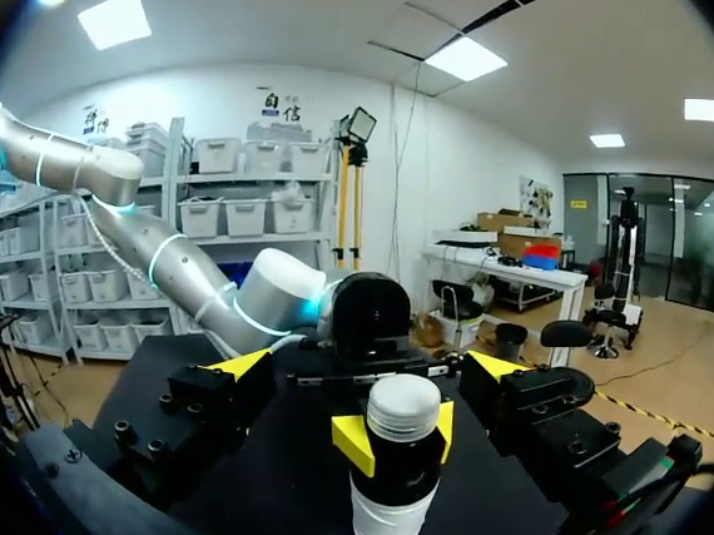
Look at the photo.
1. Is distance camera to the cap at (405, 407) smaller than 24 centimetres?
Yes
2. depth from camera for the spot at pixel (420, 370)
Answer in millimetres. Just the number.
208
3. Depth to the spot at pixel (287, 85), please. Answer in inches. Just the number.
74.3
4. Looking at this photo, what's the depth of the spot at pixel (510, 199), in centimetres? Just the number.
312.1
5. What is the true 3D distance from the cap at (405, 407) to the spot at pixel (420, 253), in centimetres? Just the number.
262.8
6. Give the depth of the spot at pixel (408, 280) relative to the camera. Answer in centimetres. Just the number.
267.8
